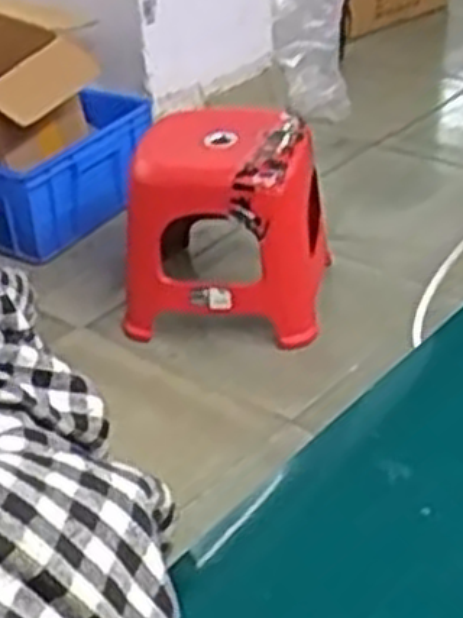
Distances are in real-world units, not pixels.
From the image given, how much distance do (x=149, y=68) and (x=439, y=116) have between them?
882 millimetres

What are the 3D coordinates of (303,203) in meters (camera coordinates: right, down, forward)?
(0.101, -0.150, 1.566)

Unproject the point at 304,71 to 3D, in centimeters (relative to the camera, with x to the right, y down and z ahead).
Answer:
(14.2, -46.7, 217.8)

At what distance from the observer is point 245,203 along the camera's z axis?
4.791 feet

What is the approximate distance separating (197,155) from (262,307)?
238 millimetres

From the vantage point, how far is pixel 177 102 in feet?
6.48

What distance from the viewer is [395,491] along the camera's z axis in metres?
0.28

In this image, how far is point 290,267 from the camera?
1.53 m

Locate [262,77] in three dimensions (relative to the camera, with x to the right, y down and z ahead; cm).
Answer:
(5.8, -44.4, 211.5)

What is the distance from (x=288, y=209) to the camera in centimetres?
152.4

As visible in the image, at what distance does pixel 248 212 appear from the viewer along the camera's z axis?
4.768ft

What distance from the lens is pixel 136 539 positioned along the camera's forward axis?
22.2cm

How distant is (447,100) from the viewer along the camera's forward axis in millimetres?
2572

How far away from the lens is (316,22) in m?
2.16
